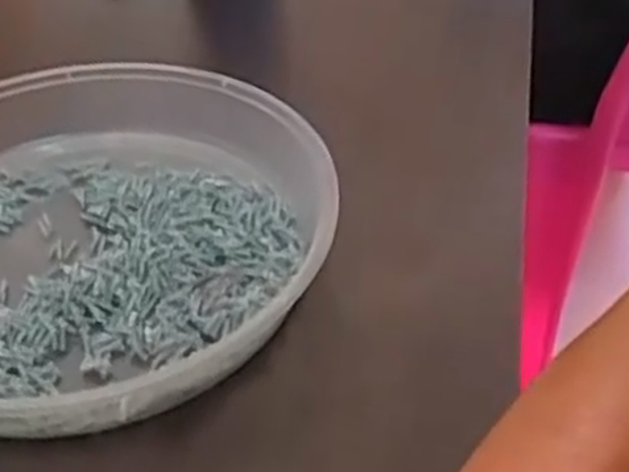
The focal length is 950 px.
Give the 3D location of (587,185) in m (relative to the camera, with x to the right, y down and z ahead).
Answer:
(0.307, -0.059, 1.106)

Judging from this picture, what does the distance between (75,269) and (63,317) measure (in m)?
0.028

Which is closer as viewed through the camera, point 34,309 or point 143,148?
point 34,309

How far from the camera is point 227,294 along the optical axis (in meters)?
0.412

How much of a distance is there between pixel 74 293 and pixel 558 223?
32.30 inches

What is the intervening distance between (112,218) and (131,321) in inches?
2.83

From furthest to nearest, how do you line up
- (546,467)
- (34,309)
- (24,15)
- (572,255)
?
(572,255), (24,15), (34,309), (546,467)

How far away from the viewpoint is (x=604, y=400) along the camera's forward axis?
30.0cm

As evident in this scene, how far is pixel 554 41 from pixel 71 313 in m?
0.808

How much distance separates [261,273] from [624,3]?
0.790 metres

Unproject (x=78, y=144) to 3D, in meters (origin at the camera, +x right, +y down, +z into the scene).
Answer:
(-0.130, -0.050, 0.511)

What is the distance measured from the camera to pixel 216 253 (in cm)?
43.5

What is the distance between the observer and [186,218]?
1.469 feet

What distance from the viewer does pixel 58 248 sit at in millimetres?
445

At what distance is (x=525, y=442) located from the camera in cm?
29.0

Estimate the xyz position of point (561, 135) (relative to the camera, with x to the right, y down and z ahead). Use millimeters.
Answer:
(274, -114, 1084)

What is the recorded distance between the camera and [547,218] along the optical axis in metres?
1.136

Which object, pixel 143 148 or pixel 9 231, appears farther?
pixel 143 148

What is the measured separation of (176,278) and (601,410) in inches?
7.69

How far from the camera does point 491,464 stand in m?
0.283

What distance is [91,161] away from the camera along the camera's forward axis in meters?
0.497

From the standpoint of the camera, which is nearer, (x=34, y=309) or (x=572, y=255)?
(x=34, y=309)

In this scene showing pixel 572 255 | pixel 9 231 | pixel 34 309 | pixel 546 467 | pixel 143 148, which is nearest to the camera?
pixel 546 467
